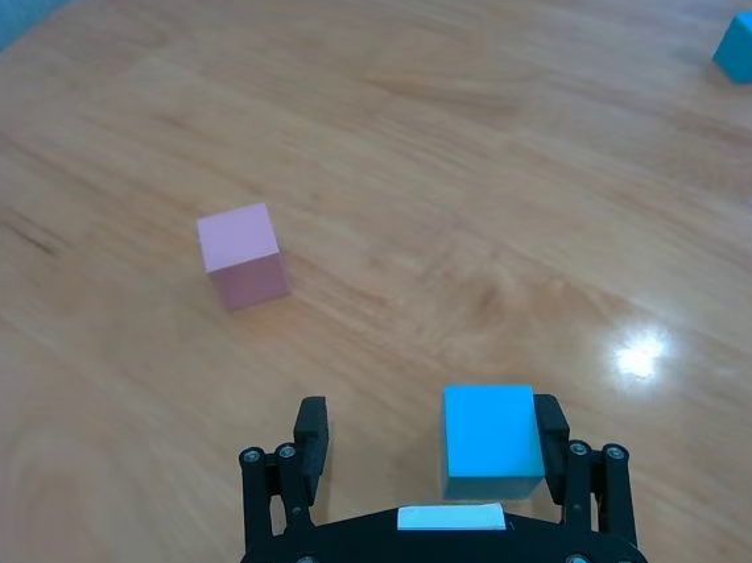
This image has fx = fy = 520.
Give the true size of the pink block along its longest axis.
41 mm.

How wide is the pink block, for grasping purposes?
29 mm.

